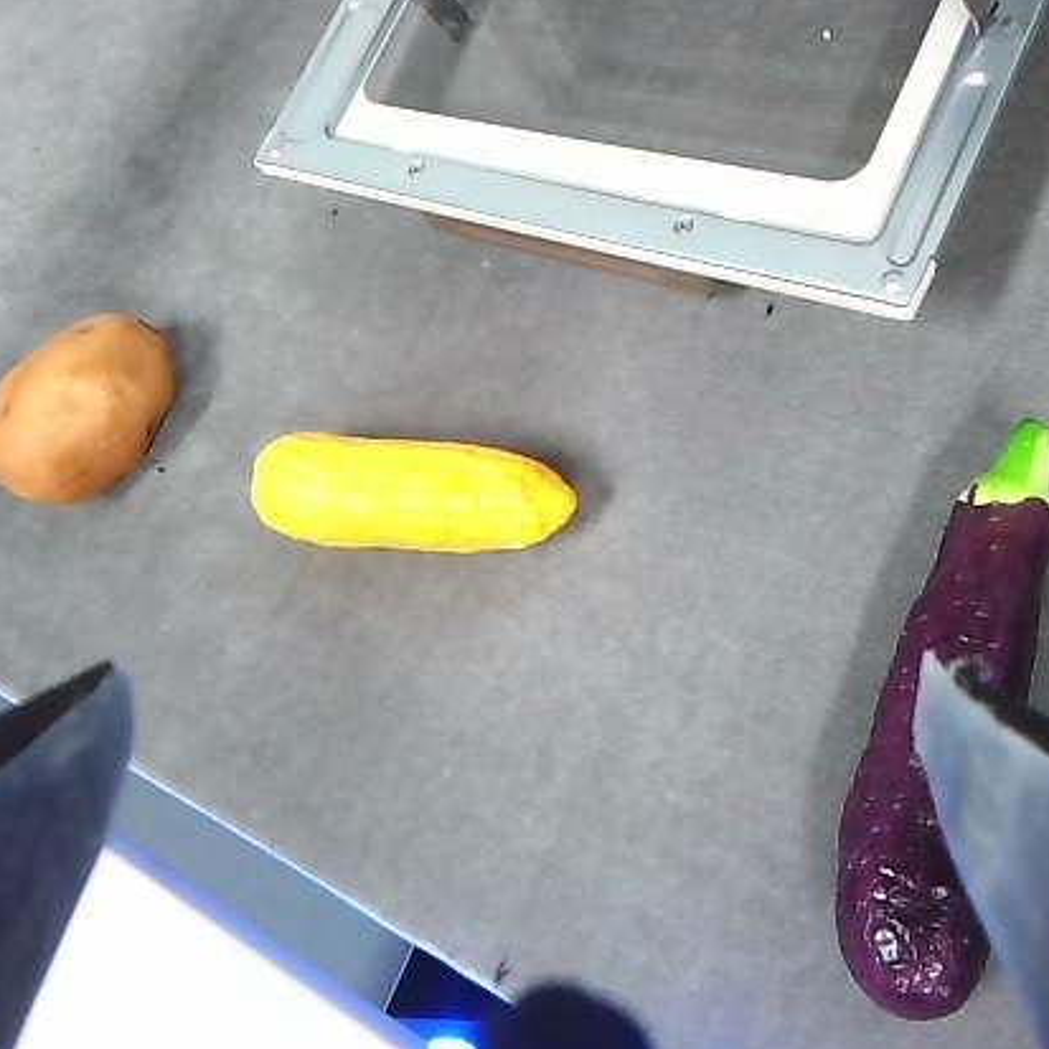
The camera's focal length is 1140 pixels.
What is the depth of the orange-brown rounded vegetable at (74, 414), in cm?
48.6
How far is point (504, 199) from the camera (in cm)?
42.9
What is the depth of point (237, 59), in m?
0.589
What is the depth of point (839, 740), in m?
0.365
